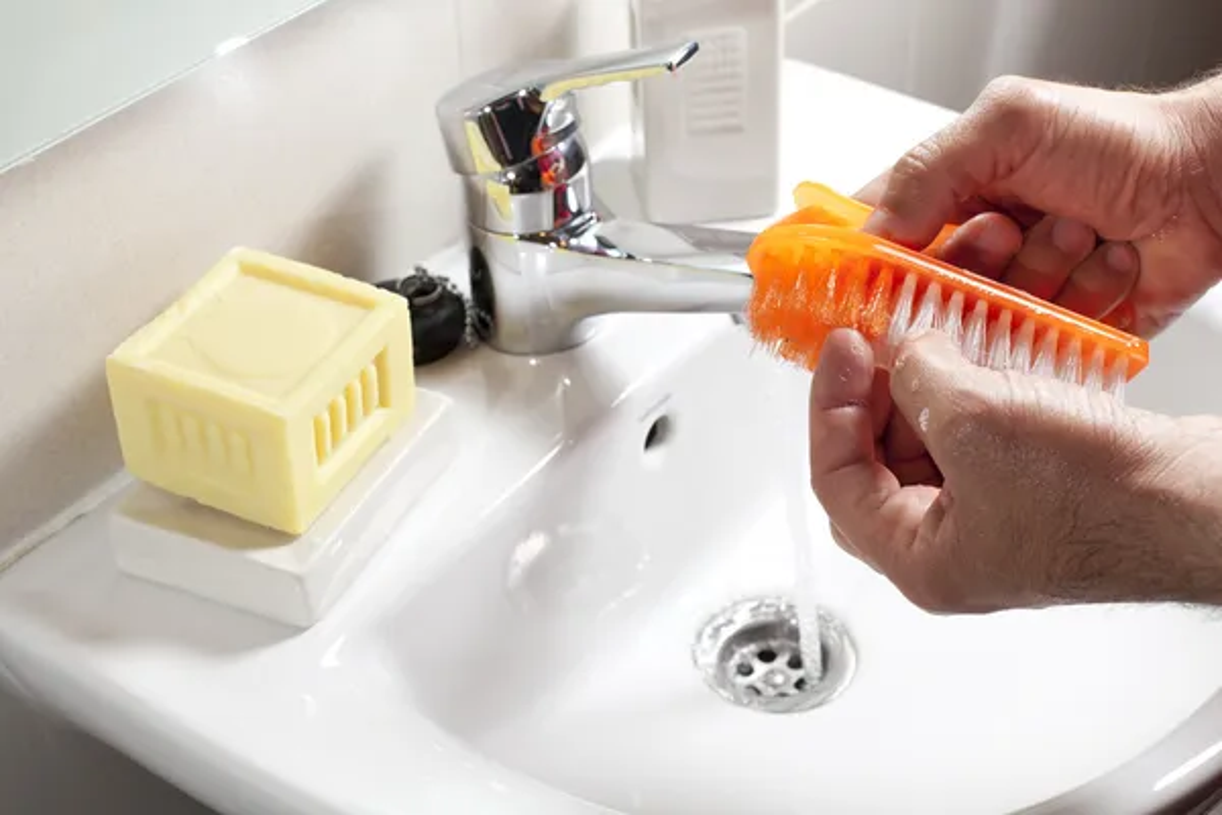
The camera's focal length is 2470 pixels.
**Question:** How far is the orange scrub brush at pixel <915, 302> to the bar of soap at pixel <261, 388>, in cm?
**Answer:** 19.8 cm

**Question:** The white soap dish: more than 180 cm from the lens or not? Reply YES or NO.
**Answer:** NO

**Question:** What's the distance from my viewpoint to the brush handle at pixel <856, 219>, in cm?
**Answer:** 79.0 cm

**Question:** Give me the depth of pixel <214, 581>. Report lengths in cm.
**Answer:** 75.3 cm

**Question:** Measure how far the faucet lever handle at pixel <534, 102> and the white soap dish at pixel <286, 557> are from each other. Report lengths in cm.
**Answer:** 17.0 cm

**Question:** Compute the norm of the vector from the brush handle at pixel <856, 219> to pixel <214, 581>. Report lengths in cm.
**Answer:** 23.2 cm

**Question:** How far away from the viewer does the bar of soap at pixel <261, 388> sit, in cm?
**Answer:** 73.9 cm

**Question:** I'd like to know how much farther pixel <614, 530> is than the orange scrub brush at pixel <915, 302> from where the camera is. Report lengths in cm.
**Answer:** 11.6 cm

